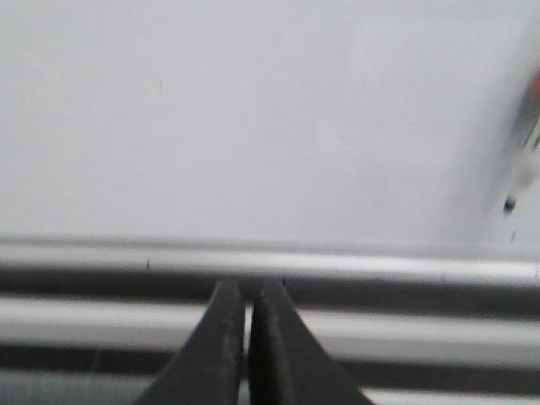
The point at [193, 379] and the point at [236, 309]: how much farther off is the second one?
=> Roughly 2.2 cm.
How far into the scene is the point at [468, 9], counting from the camera?
=> It's about 23.3 cm away.
what's the gap in depth from the point at [181, 362] to the point at [242, 147]
=> Something like 19.0 cm.
Distance of the point at [181, 362] relative to the point at [242, 147]?
=> Looks like 19.7 cm.
Which of these two is further from the camera: the point at [363, 278], the point at [503, 133]?
=> The point at [363, 278], I'd say.
What distance separates the point at [503, 133] from the point at [468, 9]?
=> Straight line: 6.5 cm.
